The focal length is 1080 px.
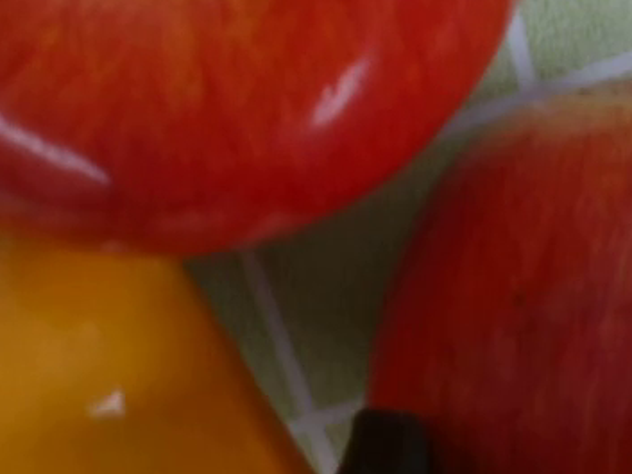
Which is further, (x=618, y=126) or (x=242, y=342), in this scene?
(x=242, y=342)

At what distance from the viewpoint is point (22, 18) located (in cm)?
9.1

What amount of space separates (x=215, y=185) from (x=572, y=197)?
34 mm

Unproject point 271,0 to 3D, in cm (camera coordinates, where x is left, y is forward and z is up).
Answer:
(0.4, 9.2, 2.0)

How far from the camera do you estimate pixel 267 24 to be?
9.3 centimetres

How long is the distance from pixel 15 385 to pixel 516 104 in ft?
0.27

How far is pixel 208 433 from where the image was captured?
0.13 m

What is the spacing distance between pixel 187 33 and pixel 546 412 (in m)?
0.05

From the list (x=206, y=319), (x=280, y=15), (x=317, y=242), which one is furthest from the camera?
(x=317, y=242)

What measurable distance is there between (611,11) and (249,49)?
0.08 m

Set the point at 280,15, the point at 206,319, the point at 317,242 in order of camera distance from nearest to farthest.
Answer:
the point at 280,15, the point at 206,319, the point at 317,242

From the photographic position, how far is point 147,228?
0.10m

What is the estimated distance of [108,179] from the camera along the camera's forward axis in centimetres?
9.6

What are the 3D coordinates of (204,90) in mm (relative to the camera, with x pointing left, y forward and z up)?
(9, 94, 13)

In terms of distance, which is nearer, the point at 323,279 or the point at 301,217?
the point at 301,217

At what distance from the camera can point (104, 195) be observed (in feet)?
0.32

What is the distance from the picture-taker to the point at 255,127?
3.78 inches

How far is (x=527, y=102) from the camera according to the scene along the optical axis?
0.531 feet

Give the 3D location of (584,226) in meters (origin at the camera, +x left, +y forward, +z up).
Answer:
(-0.025, 0.102, 0.001)

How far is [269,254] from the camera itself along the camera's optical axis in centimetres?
16.6

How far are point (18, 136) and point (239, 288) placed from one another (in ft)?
0.25

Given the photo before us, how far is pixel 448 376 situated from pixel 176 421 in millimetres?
39
